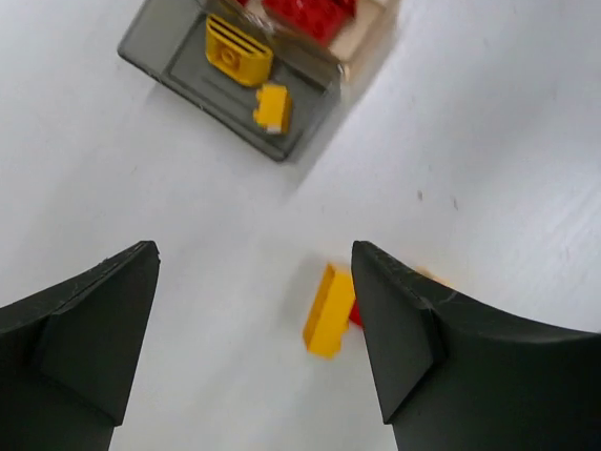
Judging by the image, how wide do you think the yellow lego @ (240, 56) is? Approx. 0.037m
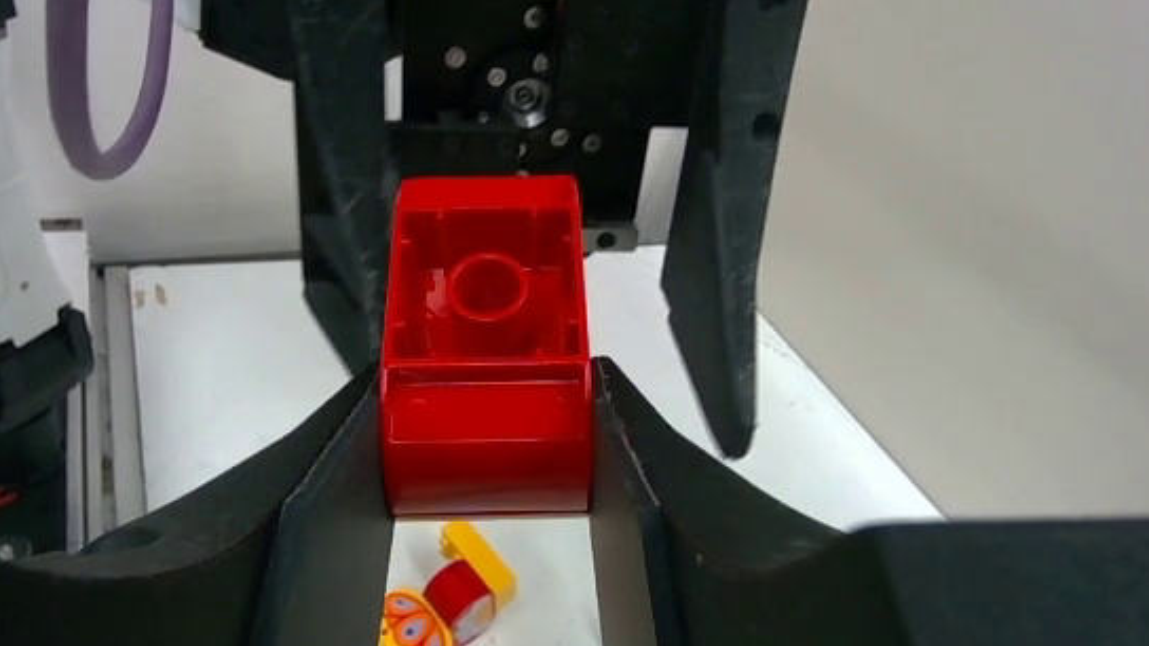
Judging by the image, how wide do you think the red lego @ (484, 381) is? Approx. 0.032m
